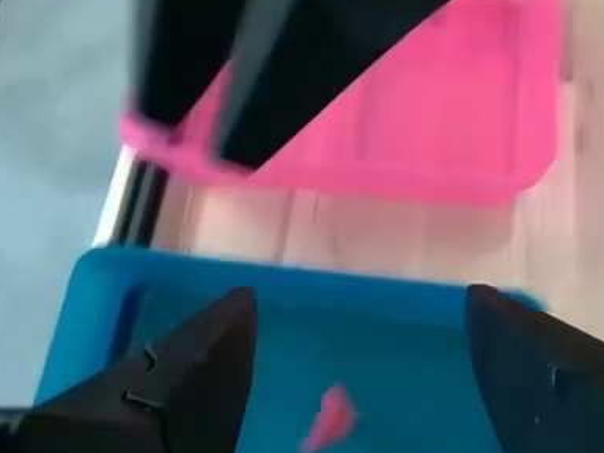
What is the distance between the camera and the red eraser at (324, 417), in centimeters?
around 29.9 centimeters

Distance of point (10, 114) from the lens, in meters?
around 1.569 meters

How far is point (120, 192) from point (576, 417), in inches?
around 13.7 inches

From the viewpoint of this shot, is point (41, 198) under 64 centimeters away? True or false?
false

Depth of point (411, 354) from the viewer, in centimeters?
around 30.1 centimeters

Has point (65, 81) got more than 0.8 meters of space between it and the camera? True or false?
true

